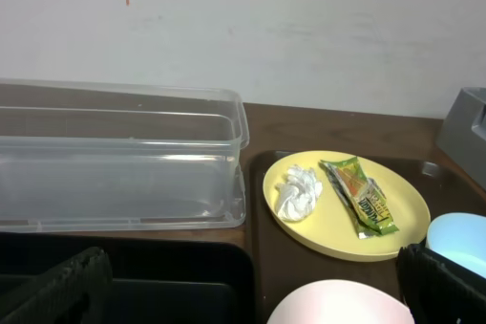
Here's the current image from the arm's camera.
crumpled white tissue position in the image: (296,191)
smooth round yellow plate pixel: (403,230)
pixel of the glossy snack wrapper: (358,197)
